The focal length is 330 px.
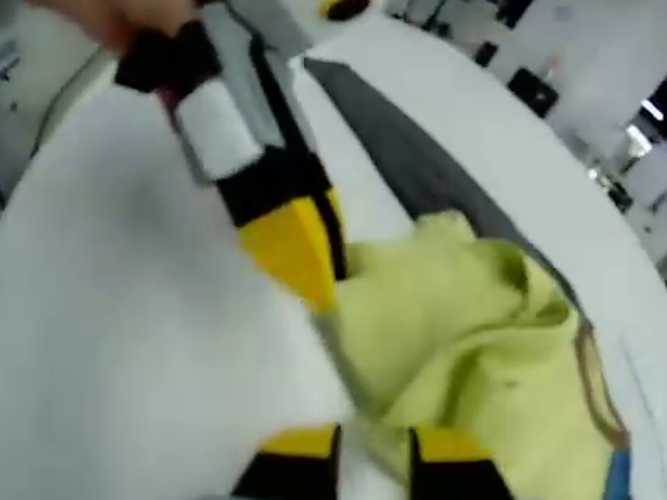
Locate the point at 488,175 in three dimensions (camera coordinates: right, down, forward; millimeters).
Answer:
(197, -100, 380)

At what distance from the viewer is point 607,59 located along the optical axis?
1.496 meters

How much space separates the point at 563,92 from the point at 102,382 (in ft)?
9.275

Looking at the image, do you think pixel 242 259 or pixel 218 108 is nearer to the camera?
pixel 218 108

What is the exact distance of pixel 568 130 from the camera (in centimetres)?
200.0

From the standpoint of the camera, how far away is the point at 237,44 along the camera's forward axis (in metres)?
0.103

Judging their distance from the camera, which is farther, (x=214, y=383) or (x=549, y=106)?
(x=549, y=106)

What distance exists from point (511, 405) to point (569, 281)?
22.0 centimetres

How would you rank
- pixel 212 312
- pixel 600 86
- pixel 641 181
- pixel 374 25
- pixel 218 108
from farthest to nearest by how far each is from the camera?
pixel 600 86 → pixel 641 181 → pixel 374 25 → pixel 212 312 → pixel 218 108

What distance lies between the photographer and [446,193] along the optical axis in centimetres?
29.6

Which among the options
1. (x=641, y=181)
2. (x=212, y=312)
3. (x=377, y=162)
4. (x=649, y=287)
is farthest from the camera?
(x=641, y=181)

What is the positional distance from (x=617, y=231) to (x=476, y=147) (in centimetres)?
52.1

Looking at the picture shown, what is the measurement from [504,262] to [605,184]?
371.4cm

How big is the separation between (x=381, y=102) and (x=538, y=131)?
28.00 inches

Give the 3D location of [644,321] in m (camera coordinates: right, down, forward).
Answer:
(0.511, 0.110, 0.348)

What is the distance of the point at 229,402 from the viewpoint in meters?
0.124

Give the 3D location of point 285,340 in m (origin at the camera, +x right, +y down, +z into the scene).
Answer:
(-0.023, 0.043, 0.152)

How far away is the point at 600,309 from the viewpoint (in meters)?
0.296

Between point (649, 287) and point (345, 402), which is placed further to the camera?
point (649, 287)

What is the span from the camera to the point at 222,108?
0.089 m

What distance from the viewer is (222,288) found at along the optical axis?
6.21 inches

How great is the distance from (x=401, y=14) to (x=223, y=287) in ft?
20.245

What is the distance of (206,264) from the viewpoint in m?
0.163
